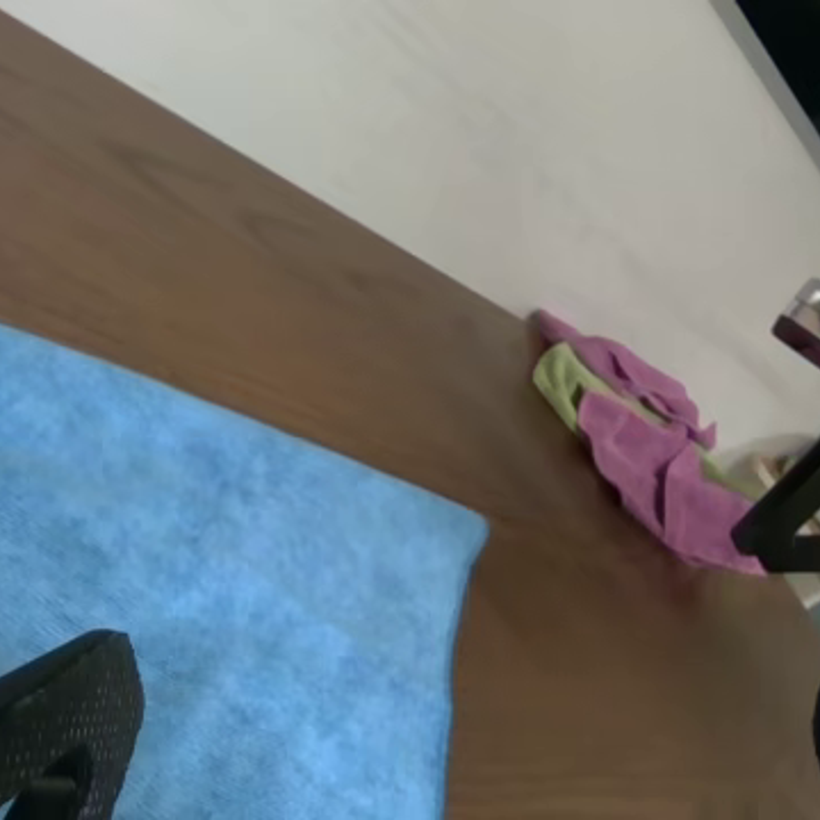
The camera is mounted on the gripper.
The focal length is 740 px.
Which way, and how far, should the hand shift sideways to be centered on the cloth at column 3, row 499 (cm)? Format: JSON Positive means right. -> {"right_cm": -15.7}
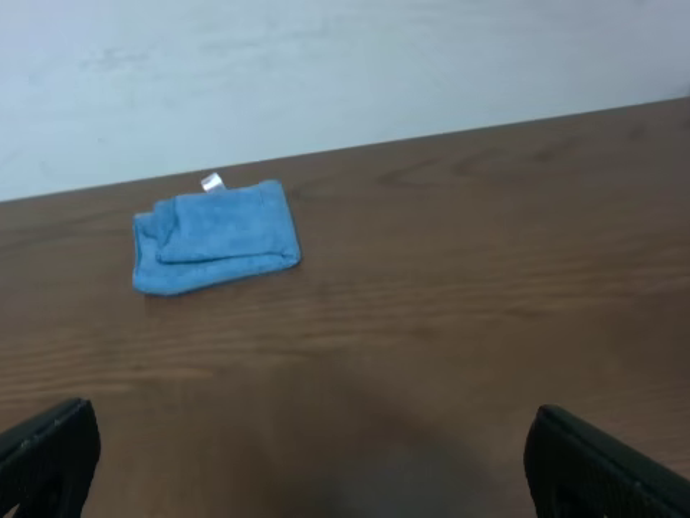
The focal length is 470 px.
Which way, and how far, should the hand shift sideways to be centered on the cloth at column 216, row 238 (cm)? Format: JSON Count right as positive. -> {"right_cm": -9.0}
